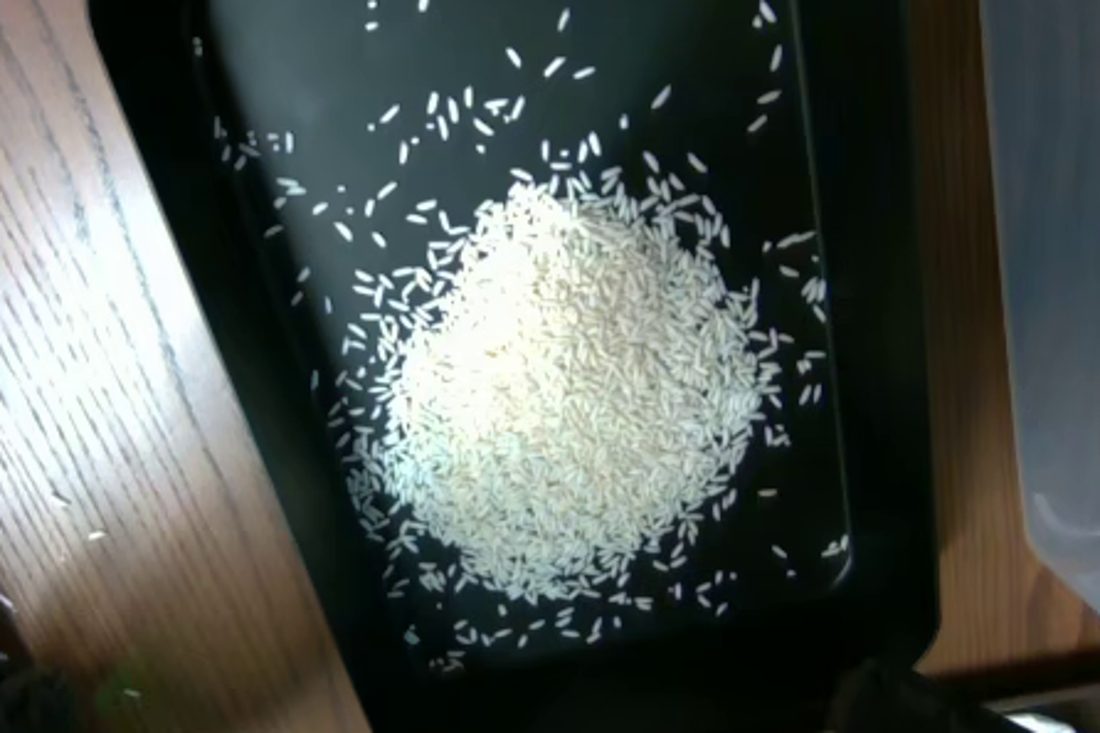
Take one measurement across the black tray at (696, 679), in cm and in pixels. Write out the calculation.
True size ≈ 20.0 cm
Edges: (232, 377), (921, 336)
Size in the image = √((921 − 232)² + (377 − 336)²) = 690 px
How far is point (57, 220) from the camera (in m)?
0.249
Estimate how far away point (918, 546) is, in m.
0.252
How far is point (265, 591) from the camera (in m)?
0.302
